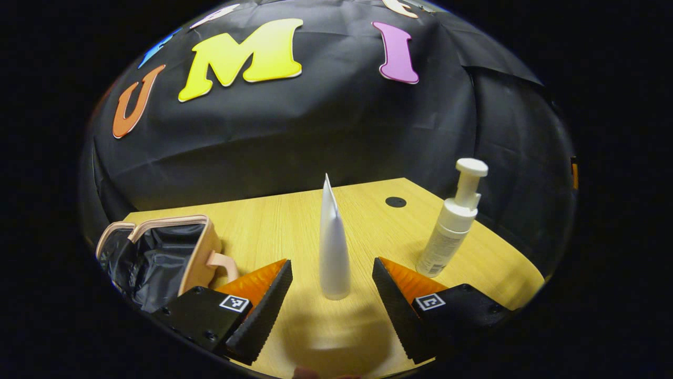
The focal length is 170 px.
Along the viewing direction, how far away is the spot at pixel (x=233, y=297) in centimetres? A rough figure will do. Answer in JSON. -> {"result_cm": 6}
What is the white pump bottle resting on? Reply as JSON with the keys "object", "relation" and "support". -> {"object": "white pump bottle", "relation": "on", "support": "wooden table"}
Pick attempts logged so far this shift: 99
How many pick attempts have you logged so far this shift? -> 99 pick attempts
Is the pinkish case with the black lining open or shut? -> Open
Could you estimate how far the spot at pixel (x=310, y=80) is from the camera in centimetres? A rough figure will do. Answer in JSON. -> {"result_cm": 31}
Tell me the distance between the wood table at (x=368, y=210) and the spot at pixel (x=310, y=80). Report lengths in centimetres. A rough figure will do. Answer in JSON. -> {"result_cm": 37}
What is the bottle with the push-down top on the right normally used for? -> It is used to dispense a liquid or foam, such as soap, by pressing the top.
How far is the wood table at (x=368, y=210) from me, looking through this camera in centimetres? A rough figure will do. Answer in JSON. -> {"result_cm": 36}
